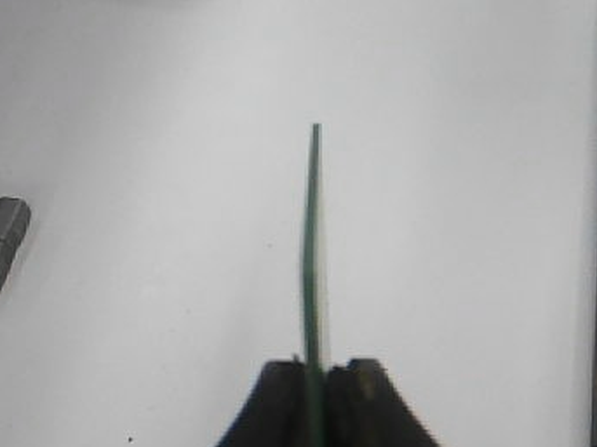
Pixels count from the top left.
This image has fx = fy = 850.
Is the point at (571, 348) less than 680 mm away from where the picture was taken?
Yes.
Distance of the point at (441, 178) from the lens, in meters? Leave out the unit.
0.339
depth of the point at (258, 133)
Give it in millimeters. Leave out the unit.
356
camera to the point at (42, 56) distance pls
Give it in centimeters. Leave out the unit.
38.4
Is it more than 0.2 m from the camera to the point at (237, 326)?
Yes.
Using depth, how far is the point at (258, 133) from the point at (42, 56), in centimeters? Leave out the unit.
10.7
